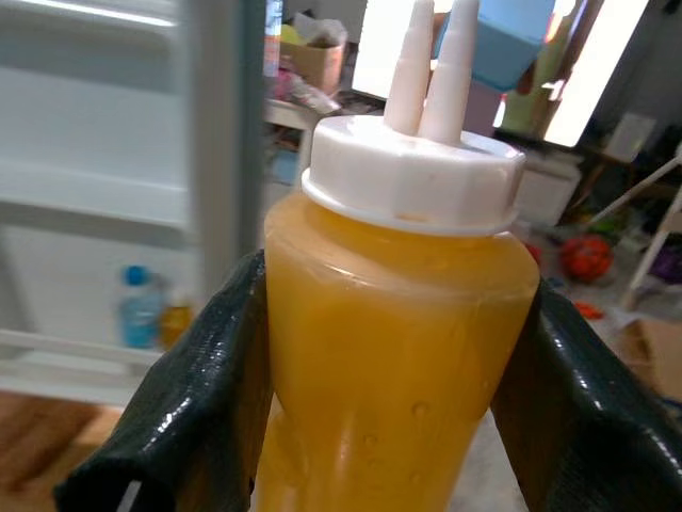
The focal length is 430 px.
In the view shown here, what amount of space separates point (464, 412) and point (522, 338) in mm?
17

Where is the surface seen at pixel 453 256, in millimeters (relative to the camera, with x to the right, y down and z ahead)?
(17, 1, 63)

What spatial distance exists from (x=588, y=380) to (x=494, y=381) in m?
0.016

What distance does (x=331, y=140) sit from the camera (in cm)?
6.3

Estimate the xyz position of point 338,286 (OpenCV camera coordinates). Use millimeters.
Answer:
(0, 5, 60)

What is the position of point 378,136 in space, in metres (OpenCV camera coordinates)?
(0.006, -0.016, 0.062)

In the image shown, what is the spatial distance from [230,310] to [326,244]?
1.9 cm

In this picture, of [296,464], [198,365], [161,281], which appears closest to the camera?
[198,365]

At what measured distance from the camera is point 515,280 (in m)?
0.065

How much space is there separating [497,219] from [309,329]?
0.108 ft

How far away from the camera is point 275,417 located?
0.082 m

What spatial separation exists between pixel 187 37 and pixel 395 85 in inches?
12.62

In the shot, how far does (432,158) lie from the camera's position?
5.7 centimetres

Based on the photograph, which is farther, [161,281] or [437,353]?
[161,281]

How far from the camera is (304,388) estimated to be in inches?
2.87

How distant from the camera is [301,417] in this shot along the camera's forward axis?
3.03 inches

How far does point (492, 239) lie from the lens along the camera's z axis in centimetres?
6.9

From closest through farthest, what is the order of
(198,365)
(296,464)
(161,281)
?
(198,365)
(296,464)
(161,281)

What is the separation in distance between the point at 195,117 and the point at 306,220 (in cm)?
33.5

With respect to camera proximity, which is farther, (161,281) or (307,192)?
(161,281)

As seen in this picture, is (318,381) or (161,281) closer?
(318,381)

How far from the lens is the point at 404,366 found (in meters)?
0.065

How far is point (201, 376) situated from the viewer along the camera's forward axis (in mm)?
59
